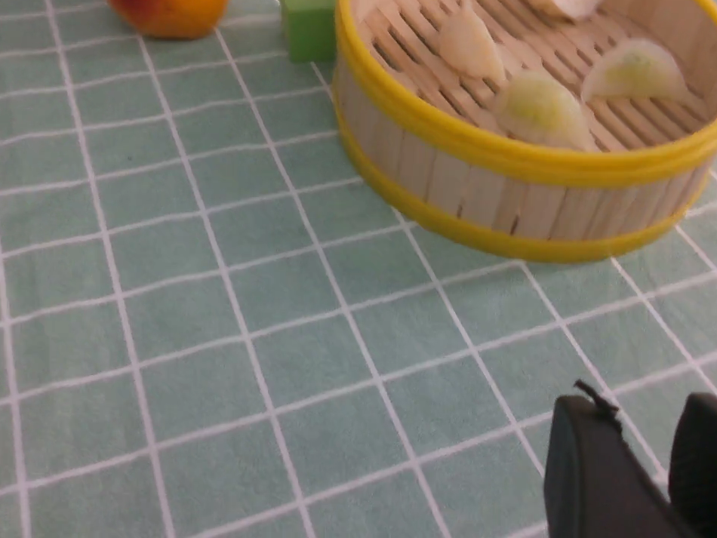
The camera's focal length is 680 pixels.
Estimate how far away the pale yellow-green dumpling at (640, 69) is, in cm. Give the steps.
Real size ≈ 3.2 cm
Opposite edges: (639, 97), (642, 39)
Size in pixels = sqrt((642 - 639)^2 + (97 - 39)^2) = 58 px
Depth = focal length * real size / size in pixels = 680 * 3.2 / 58 = 37.5 cm
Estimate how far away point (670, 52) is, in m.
0.42
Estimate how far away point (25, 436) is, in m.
0.27
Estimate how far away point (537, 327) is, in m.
0.33
